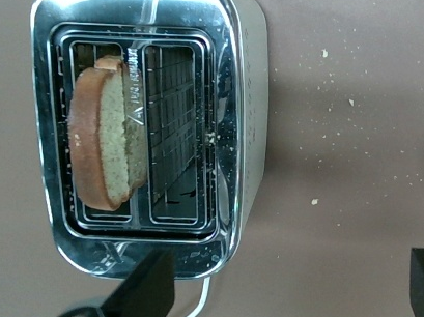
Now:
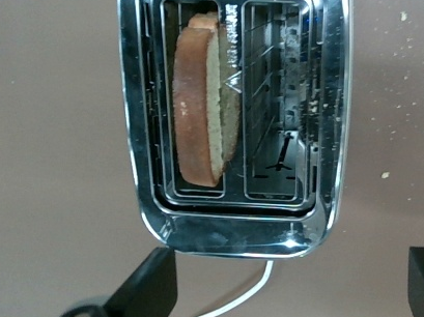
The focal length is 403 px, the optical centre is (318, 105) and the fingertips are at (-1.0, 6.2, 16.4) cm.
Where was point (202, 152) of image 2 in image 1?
[96, 179]
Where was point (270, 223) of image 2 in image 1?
[174, 245]
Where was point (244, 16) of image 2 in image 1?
[145, 57]
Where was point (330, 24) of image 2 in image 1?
[219, 65]
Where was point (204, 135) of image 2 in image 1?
[97, 163]
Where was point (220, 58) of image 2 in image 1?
[124, 94]
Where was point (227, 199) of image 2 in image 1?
[134, 223]
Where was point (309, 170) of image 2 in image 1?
[208, 195]
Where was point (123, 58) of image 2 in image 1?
[37, 94]
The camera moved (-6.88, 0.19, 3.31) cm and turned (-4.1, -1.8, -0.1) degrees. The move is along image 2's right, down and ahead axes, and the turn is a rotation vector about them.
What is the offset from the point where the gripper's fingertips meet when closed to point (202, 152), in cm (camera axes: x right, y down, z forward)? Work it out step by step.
Same point in image 1: (96, 179)
Lens distortion: small
With the camera's turn undone = (96, 179) rotated by (4.1, 1.8, 0.1) degrees = (114, 148)
Parallax in x = 114 - 202 = -88 px
Pixels from centre = 114 - 318 = -204 px
Depth = (focal length * move right - pixels from centre * move ahead) / parallax = (403 * (-6.88) - (-204) * 3.31) / (-88) = (-2772.64 - (-675.24)) / (-88) = -2097.4 / (-88) = 23.8 cm
Right of the camera = (x - centre x) * depth / focal length = (202 - 318) * 23.8 / 403 = -6.9 cm
Down from the camera = (y - centre y) * depth / focal length = (152 - 105) * 23.8 / 403 = 2.8 cm
From the fingertips = (right, down, depth) - fingertips = (-6.9, 2.8, 23.8) - (-1.0, 6.2, 16.4) = (-5.9, -3.4, 7.4) cm
Between the fingers? no
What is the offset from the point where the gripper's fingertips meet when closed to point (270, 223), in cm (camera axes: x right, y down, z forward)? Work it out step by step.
Same point in image 1: (174, 245)
Lens distortion: small
With the camera's turn undone = (174, 245) rotated by (4.1, 1.8, 0.1) degrees = (191, 212)
Parallax in x = 191 - 270 = -79 px
Pixels from centre = 191 - 318 = -127 px
Depth = (focal length * move right - pixels from centre * move ahead) / parallax = (403 * (-6.88) - (-127) * 3.31) / (-79) = (-2772.64 - (-420.37)) / (-79) = -2352.27 / (-79) = 29.8 cm
Right of the camera = (x - centre x) * depth / focal length = (270 - 318) * 29.8 / 403 = -3.5 cm
Down from the camera = (y - centre y) * depth / focal length = (223 - 105) * 29.8 / 403 = 8.7 cm
From the fingertips = (right, down, depth) - fingertips = (-3.5, 8.7, 29.8) - (-1.0, 6.2, 16.4) = (-2.5, 2.5, 13.4) cm
Between the fingers? no
